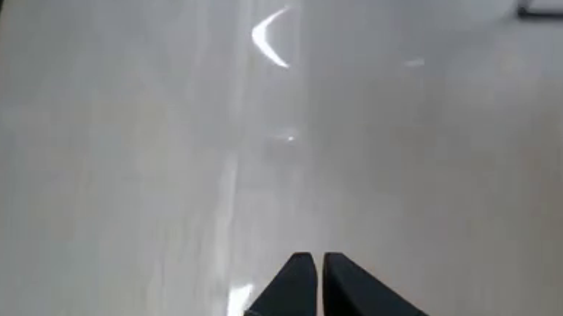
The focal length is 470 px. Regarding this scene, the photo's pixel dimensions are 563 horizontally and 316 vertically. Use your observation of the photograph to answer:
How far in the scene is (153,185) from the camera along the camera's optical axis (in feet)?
1.415

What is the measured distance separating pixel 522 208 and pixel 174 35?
0.369m

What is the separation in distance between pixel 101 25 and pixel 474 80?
378 millimetres

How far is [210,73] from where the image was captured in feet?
1.548

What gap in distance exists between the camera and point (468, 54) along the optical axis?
0.459m

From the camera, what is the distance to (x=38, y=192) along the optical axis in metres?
0.437

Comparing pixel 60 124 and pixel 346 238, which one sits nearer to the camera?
pixel 346 238

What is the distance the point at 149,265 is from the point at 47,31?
0.280 m

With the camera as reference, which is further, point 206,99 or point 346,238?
point 206,99

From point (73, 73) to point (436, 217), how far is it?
37.7 centimetres

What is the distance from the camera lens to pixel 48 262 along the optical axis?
411 millimetres

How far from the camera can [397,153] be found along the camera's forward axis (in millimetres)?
426

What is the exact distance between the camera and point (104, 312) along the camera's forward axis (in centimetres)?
39.1

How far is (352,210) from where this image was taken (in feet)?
1.344

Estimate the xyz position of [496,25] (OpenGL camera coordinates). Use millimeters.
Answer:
(210, 129, -469)

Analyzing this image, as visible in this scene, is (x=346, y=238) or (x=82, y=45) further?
(x=82, y=45)

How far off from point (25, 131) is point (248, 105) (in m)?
0.218

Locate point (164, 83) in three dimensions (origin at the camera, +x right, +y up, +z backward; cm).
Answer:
(-11.5, 7.2, -47.1)

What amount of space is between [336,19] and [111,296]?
13.27 inches

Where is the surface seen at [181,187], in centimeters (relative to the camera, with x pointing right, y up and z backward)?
(-9.0, -2.7, -42.9)

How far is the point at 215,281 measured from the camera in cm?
39.4
